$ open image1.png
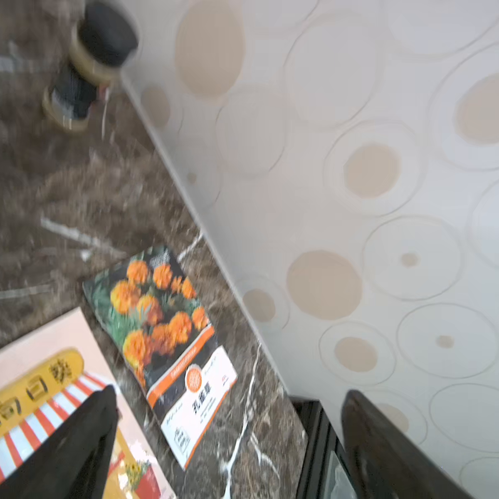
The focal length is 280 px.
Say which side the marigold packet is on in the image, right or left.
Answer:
left
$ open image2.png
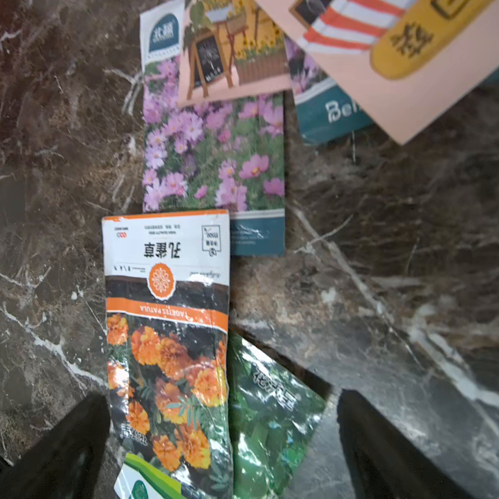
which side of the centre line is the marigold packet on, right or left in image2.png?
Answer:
left
